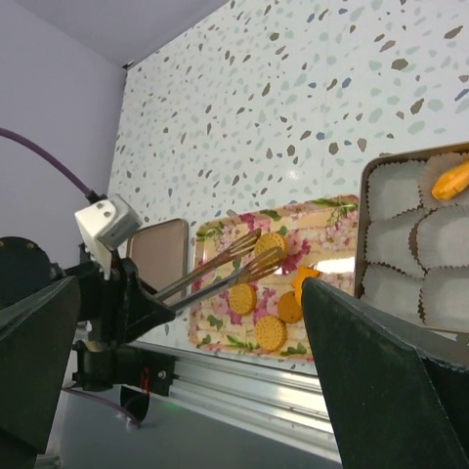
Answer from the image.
Query: When a scanner sweeps this picture from top to bottom, does it reach the white paper cup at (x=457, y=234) later than the orange cookie at (x=271, y=332)?
Result: no
Query: Taking error as where the robot ended minus where it should be, in image x increasing rightward: if it should be at the golden-brown round cookie at (x=288, y=310) but ended at the white paper cup, is the error positive or negative?
Result: positive
Query: Measuring the gap starting at the gripper and ending at the white paper cup, which direction would the ruler point, from the camera's view, left or right?
Result: right
Query: In pixel coordinates with the origin at the top-left and y increasing downward, which has the larger y value: the white paper cup or the golden-brown round cookie at (x=288, y=310)?
Result: the golden-brown round cookie
